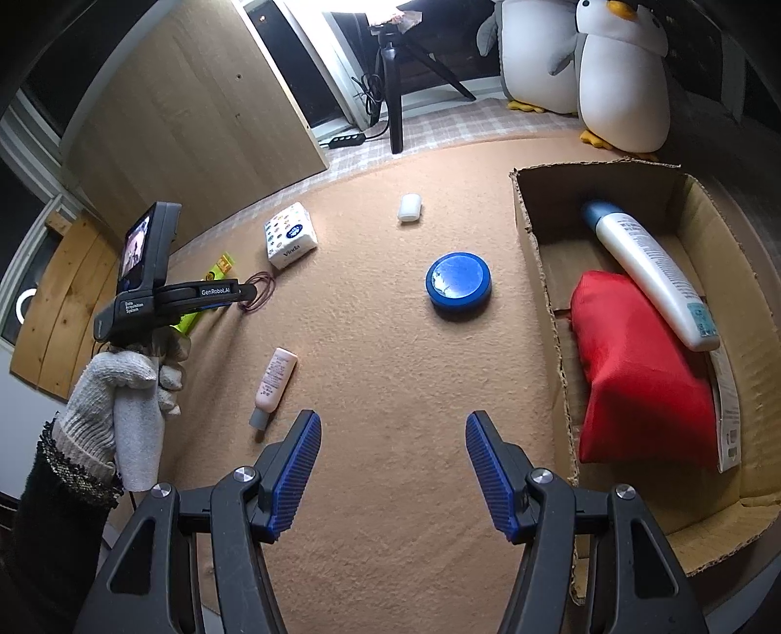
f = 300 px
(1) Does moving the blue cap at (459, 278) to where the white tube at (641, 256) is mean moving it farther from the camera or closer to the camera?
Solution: closer
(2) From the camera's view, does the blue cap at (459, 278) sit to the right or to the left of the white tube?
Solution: left
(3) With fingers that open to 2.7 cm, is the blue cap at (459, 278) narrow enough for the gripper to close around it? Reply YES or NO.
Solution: NO
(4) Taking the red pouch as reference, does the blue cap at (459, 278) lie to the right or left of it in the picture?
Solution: left
